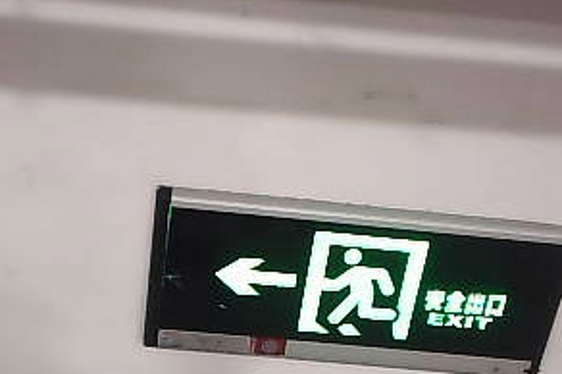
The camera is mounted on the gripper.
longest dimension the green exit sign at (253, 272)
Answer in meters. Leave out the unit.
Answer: 0.385
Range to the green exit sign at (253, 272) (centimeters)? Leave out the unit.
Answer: 79.2
